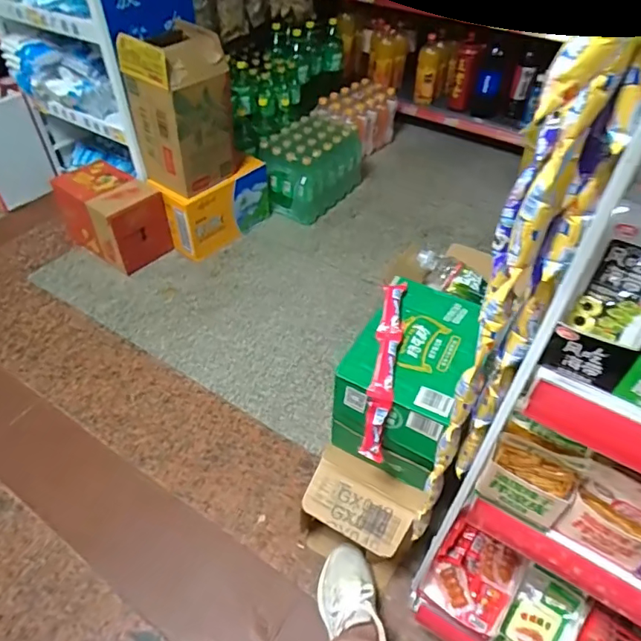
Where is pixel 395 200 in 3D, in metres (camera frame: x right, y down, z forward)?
(0.278, -0.443, 1.823)

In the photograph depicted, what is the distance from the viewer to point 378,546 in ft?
2.73

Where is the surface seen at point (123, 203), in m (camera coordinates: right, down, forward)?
(-0.588, -0.350, 1.479)

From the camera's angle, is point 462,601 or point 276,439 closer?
point 462,601

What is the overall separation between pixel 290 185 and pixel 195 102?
1.387 feet

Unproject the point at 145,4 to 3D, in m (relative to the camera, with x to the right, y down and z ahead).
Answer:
(-0.456, -0.822, 1.287)

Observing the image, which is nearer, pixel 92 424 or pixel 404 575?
pixel 404 575

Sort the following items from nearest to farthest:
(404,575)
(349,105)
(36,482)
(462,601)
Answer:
(462,601)
(404,575)
(36,482)
(349,105)

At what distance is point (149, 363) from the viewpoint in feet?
4.32

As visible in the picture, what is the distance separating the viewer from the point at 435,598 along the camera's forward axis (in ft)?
2.74

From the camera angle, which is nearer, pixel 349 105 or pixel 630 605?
pixel 630 605

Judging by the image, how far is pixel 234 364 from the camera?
130.3cm

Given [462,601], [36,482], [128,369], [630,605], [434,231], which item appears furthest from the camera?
[434,231]

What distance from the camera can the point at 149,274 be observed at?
61.57 inches

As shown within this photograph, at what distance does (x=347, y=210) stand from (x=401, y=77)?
33.91 inches

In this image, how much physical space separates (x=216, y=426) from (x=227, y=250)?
669 mm

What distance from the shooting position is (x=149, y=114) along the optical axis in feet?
4.48

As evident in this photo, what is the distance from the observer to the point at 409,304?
0.89 m

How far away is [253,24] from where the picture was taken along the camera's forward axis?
5.934 ft

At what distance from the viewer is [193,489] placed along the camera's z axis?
106.5 cm

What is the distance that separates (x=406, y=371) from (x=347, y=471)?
253 mm

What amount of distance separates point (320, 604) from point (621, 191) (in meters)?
0.84

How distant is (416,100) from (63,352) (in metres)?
1.67
